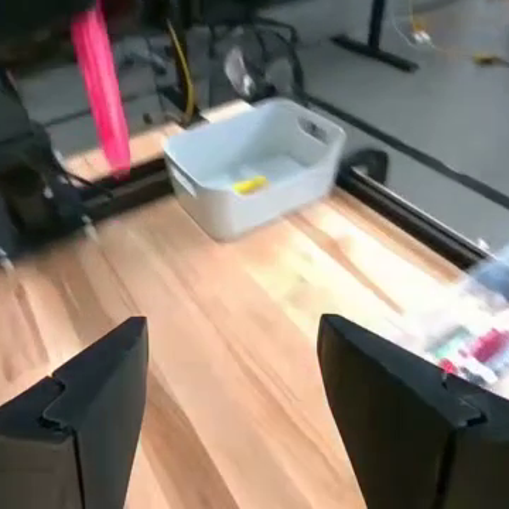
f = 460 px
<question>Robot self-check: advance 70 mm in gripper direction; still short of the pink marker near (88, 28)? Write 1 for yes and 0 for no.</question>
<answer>1</answer>
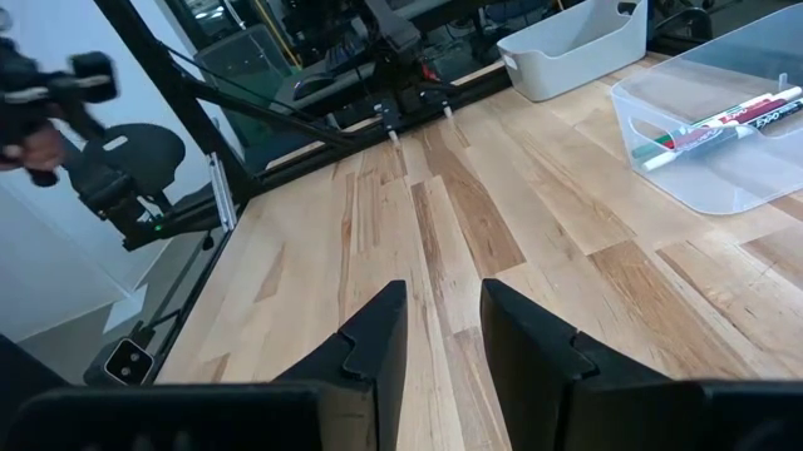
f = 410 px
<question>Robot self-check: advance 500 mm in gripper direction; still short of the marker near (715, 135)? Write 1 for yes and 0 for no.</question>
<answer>0</answer>
